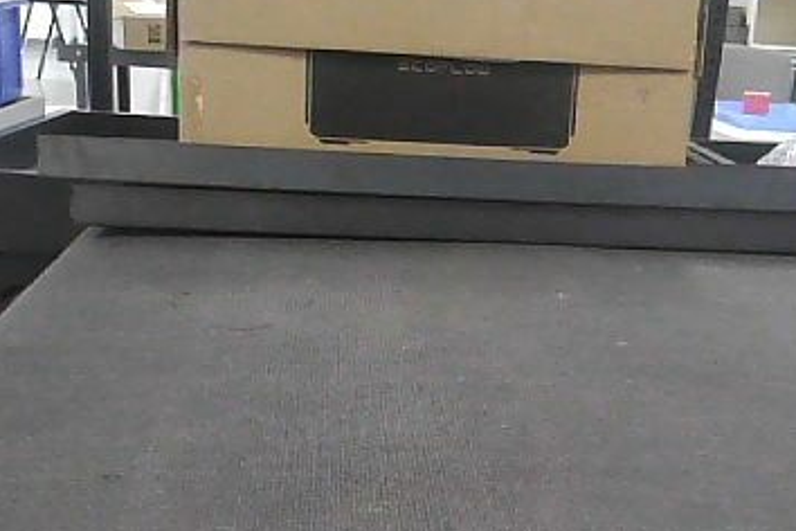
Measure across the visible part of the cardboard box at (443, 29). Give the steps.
Real size ≈ 45.4 cm
Endpoints: (180, 13), (698, 46)
Apparent size = √((698 − 180)² + (46 − 13)²) = 519 px
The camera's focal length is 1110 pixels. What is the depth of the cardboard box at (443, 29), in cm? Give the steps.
Distance = focal length × real size / apparent size = 1110 × 45.4 / 519 = 97.1 cm
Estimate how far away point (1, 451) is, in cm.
54.5
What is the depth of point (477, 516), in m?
0.500
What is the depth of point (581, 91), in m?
0.989
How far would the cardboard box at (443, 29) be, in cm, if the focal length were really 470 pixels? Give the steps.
Distance = focal length × real size / apparent size = 470 × 45.4 / 519 = 41.1 cm
